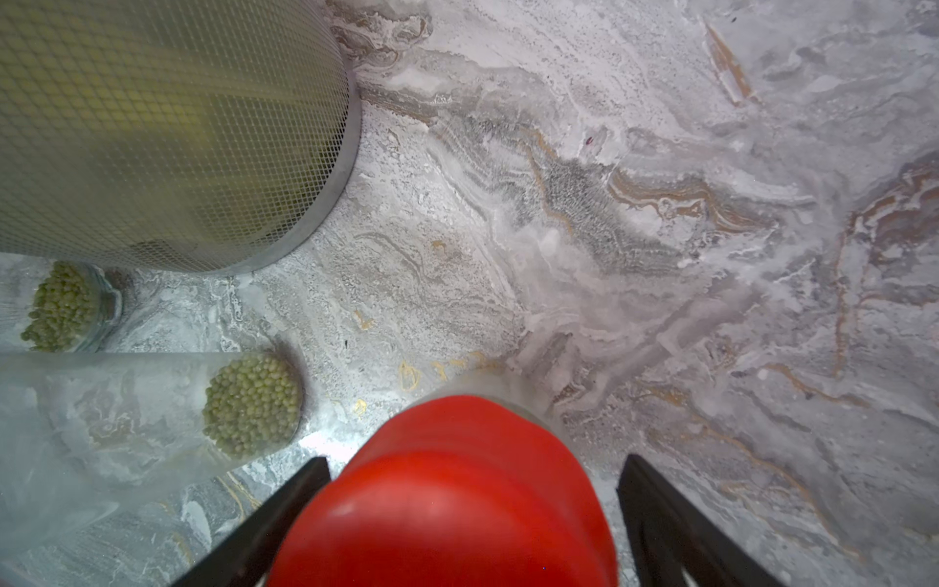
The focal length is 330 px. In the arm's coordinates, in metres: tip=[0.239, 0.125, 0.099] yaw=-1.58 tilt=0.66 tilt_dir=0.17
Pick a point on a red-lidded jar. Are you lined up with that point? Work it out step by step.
Red-lidded jar: pixel (457, 483)
Spot straight below the gripper: (493, 418)
Error right in the image ~ 0.003 m
Error up in the image ~ 0.012 m, ignoring height (the point only appears below the landing spot because of the viewpoint)
Image right, in the arm's axes = (cos(yaw), sin(yaw)) = (cos(-1.58), sin(-1.58)) = (-0.009, -1.000)
Image up, in the arm's axes = (-sin(yaw), cos(yaw)) = (1.000, -0.009)
Move = error right * image right + error up * image up = 0.003 * (-0.009, -1.000) + 0.012 * (1.000, -0.009) = (0.012, -0.003) m
Target = tip + move = (0.239, 0.125) + (0.012, -0.003) = (0.251, 0.122) m
Distance to move = sqrt(0.012**2 + (-0.003)**2) = 0.012 m
Lined up (within 0.02 m)? 0.012 < 0.02, so yes
